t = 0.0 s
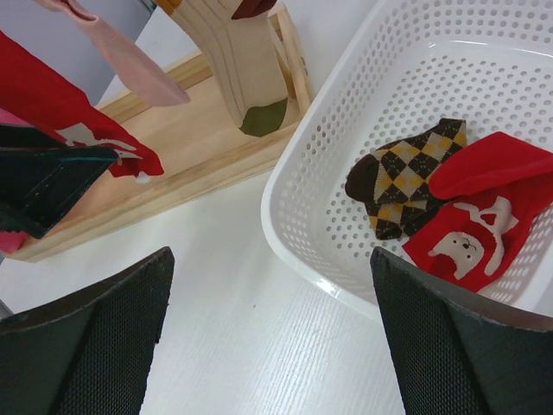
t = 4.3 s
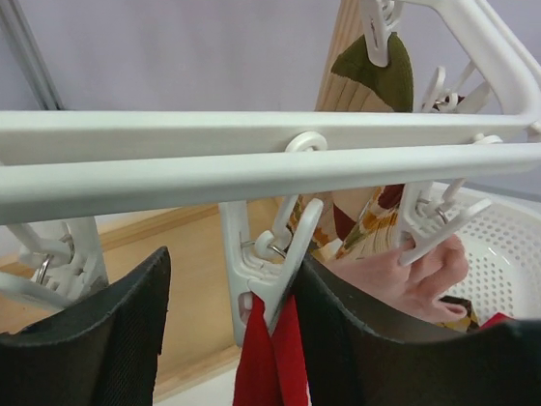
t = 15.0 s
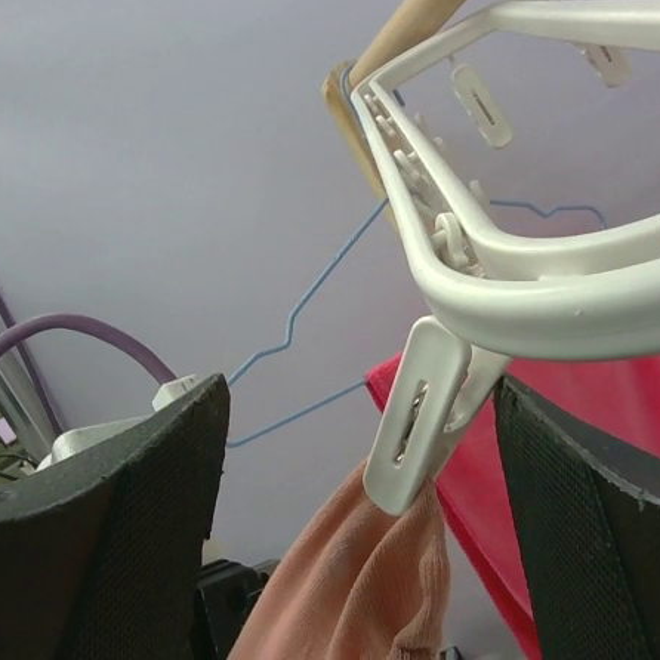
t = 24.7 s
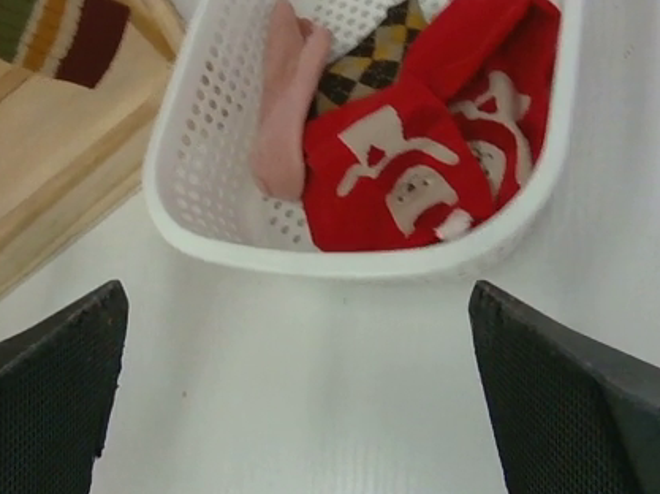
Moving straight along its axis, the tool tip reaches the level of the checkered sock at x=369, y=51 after 27.8 centimetres.
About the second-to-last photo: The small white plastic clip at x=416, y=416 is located 1.6 centimetres from the end effector's fingertips.
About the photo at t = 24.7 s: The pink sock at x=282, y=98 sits 28.0 centimetres from the gripper's fingertips.
